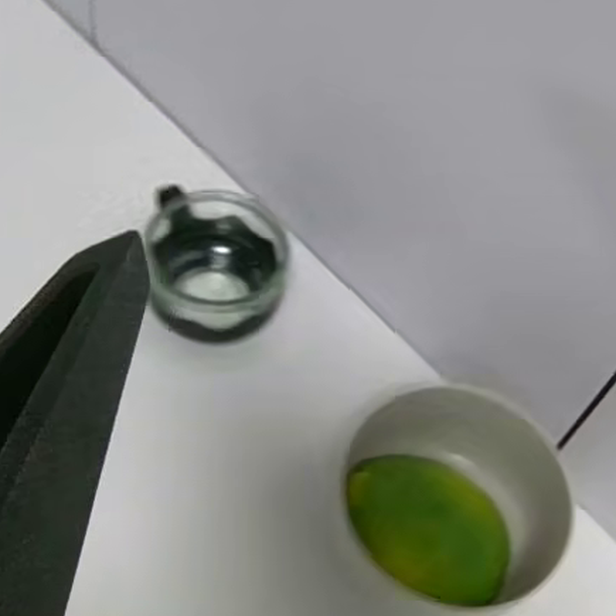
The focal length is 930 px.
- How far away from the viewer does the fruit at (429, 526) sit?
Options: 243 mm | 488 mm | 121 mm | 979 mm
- 488 mm
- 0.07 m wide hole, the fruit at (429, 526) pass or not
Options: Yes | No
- No
